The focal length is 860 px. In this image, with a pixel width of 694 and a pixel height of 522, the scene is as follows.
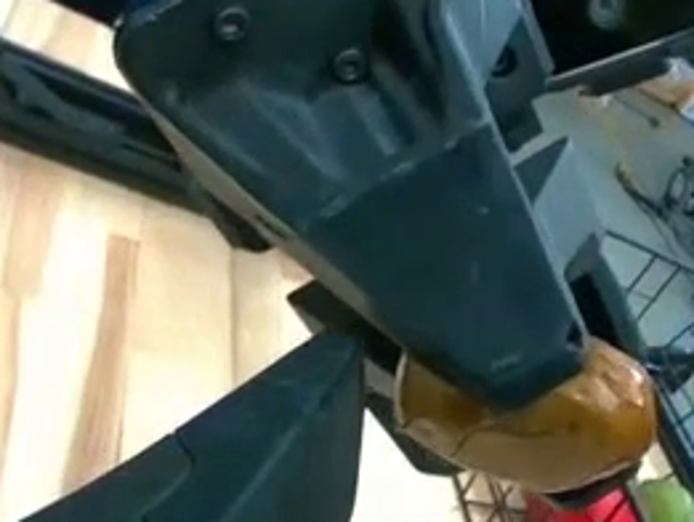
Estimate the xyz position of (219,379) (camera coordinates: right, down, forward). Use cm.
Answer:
(-6.2, 5.9, 45.4)

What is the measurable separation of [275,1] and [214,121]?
0.019 m

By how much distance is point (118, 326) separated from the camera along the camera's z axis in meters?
0.446

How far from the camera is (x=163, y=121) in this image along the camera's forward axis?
0.128 metres

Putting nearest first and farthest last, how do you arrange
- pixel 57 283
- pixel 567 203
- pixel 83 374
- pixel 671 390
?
pixel 567 203
pixel 83 374
pixel 57 283
pixel 671 390

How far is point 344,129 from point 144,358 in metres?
0.339

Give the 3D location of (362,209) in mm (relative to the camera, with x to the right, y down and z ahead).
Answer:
(2, -6, 107)

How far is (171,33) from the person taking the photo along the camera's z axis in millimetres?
125

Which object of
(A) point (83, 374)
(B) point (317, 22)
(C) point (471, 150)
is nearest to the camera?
(C) point (471, 150)

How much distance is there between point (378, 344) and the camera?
0.440 ft

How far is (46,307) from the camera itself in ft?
1.417

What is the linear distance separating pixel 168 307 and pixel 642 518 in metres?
0.262

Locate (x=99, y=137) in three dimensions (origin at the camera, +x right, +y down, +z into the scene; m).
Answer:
(-0.137, -0.071, 0.518)

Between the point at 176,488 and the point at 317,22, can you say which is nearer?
the point at 176,488

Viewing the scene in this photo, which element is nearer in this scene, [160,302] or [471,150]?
[471,150]

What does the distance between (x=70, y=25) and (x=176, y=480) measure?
61.9 cm

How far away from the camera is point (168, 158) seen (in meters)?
0.541

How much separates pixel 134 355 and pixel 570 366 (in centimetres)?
36.6

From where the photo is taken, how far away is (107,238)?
492mm

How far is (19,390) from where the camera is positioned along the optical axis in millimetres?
391

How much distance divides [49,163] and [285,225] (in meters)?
0.431

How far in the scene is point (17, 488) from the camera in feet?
1.167

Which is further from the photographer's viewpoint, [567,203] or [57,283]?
[57,283]
